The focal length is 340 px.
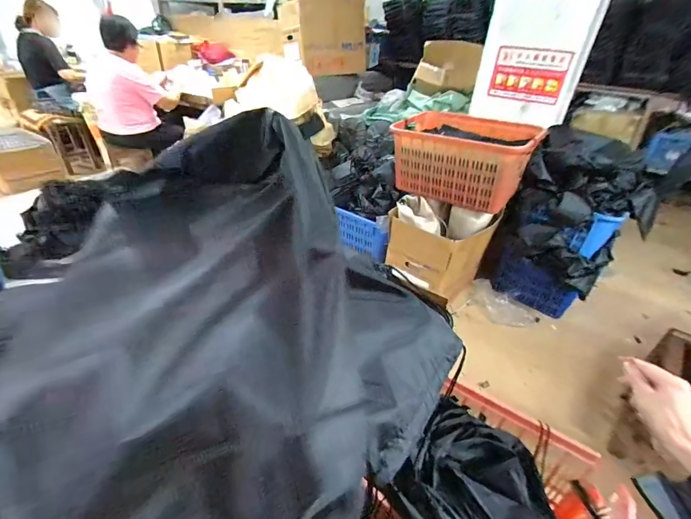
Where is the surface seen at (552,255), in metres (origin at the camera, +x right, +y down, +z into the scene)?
(0.879, -0.015, 1.449)

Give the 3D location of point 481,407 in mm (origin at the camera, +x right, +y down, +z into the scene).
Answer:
(394, 430, 993)

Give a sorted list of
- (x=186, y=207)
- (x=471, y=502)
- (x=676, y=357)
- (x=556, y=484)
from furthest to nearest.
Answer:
(x=676, y=357)
(x=556, y=484)
(x=471, y=502)
(x=186, y=207)

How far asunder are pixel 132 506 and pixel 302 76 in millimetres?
1992

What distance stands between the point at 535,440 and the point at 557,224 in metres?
0.910

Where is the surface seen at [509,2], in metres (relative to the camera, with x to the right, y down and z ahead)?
(0.706, -1.106, 1.474)

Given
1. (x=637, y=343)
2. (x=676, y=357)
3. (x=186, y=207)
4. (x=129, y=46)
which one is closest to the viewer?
(x=186, y=207)

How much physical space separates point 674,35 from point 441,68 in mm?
1343

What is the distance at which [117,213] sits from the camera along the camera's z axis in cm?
36.1

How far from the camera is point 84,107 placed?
224.2 centimetres

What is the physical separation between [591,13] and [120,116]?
7.647 ft

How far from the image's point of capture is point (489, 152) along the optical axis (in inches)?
51.29

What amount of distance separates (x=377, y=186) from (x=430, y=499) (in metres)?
1.341

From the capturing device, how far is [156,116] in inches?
80.56

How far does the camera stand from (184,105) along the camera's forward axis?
210.2 cm

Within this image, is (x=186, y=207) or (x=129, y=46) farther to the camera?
(x=129, y=46)

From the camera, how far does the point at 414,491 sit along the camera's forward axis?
2.582ft

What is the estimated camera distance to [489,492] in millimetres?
846

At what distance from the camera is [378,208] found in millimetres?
1753

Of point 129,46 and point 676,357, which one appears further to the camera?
point 129,46

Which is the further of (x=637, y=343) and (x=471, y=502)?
(x=637, y=343)

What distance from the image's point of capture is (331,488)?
213mm

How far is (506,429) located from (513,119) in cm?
139.3
